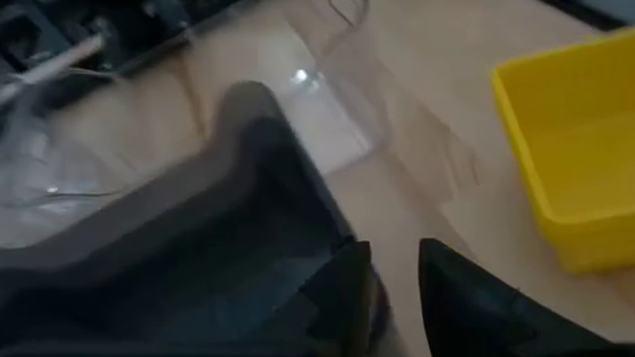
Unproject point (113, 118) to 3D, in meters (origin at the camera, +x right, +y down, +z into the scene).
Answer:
(-0.235, -0.069, 0.529)

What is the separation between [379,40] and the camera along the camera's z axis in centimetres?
43.4

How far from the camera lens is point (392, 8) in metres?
0.468

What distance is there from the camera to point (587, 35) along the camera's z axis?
329mm

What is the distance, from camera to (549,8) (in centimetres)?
37.0

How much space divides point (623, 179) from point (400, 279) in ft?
0.463

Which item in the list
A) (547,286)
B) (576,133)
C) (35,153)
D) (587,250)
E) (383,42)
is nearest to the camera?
(587,250)

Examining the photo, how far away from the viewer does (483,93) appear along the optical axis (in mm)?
332

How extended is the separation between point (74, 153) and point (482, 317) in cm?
53.6

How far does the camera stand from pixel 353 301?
0.071 meters

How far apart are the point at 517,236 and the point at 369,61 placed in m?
0.235

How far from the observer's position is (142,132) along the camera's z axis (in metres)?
0.481

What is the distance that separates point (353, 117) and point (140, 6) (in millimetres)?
373

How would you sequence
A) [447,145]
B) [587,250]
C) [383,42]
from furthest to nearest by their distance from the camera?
[383,42]
[447,145]
[587,250]

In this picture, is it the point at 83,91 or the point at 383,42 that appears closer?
the point at 383,42

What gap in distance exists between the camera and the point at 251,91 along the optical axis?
22.9 cm

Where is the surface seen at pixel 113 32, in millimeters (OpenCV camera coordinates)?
(-271, -195, 611)

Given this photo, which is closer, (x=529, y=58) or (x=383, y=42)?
(x=529, y=58)

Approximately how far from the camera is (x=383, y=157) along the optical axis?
1.067ft

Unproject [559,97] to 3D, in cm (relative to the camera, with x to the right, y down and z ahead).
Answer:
(14.4, -4.9, 24.6)

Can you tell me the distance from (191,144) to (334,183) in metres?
0.173

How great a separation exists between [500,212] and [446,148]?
0.069 metres

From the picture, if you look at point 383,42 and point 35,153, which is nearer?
point 383,42
